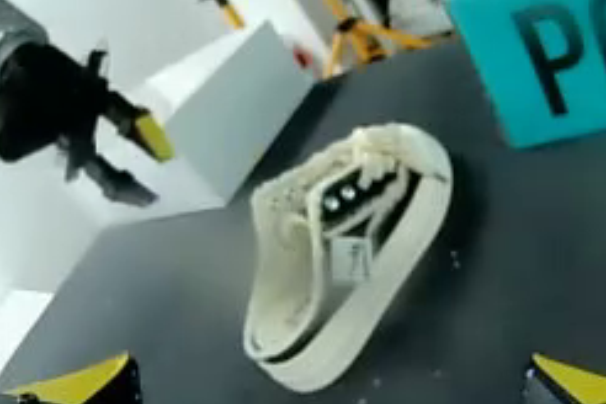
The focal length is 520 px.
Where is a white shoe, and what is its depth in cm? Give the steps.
Location: (346, 222)
Endpoints: (255, 195), (398, 287)
Apparent size = sqrt((398 - 255)**2 + (287 - 195)**2) = 170 px
Physical size ~ 13.4 cm
Depth = focal length * physical size / apparent size = 520 * 13.4 / 170 = 41.0 cm
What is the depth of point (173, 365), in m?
0.478
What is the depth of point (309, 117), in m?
0.771
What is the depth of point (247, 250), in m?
0.569
